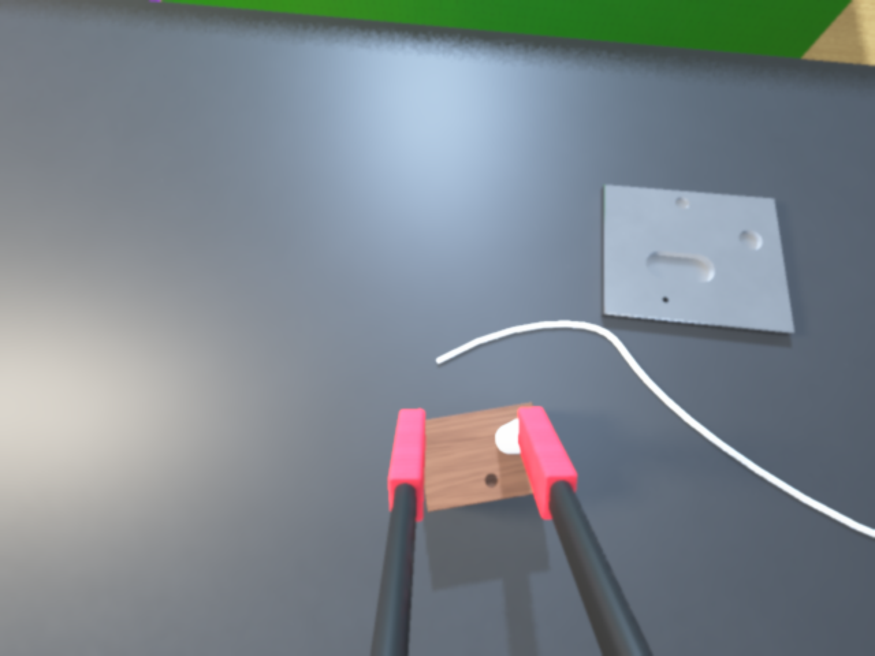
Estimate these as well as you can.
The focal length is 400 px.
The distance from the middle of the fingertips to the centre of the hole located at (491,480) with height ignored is 0.03 metres.
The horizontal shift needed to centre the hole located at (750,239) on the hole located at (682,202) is 0.06 metres.
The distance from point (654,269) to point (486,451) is 0.20 metres.
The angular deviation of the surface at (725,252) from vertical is 90 degrees.
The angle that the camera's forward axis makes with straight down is 18 degrees.
